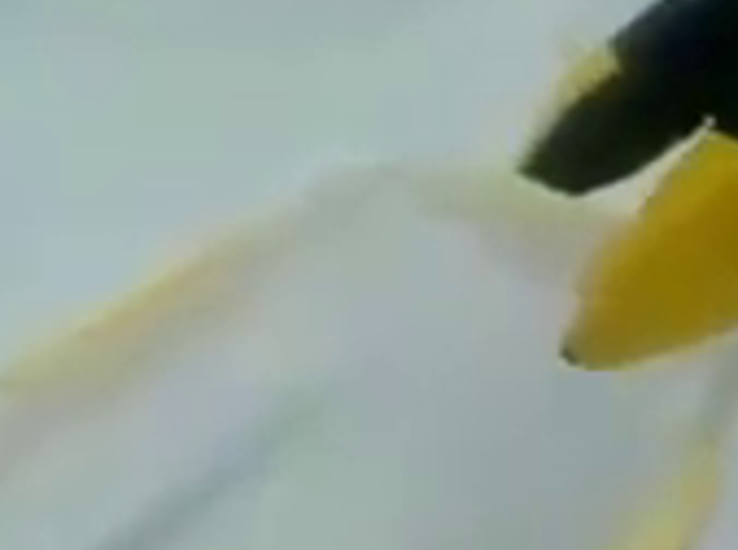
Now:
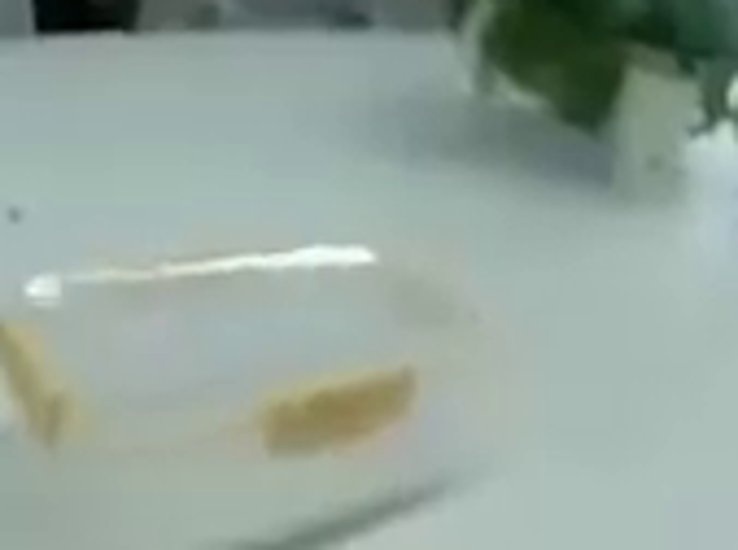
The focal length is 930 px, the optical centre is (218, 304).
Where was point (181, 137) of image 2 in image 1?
out of view
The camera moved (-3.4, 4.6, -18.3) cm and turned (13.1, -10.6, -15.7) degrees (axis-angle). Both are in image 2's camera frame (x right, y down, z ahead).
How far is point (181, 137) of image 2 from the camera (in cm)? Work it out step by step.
Same point in image 1: out of view, so can't triangulate
Estimated depth ≈ 80.3 cm
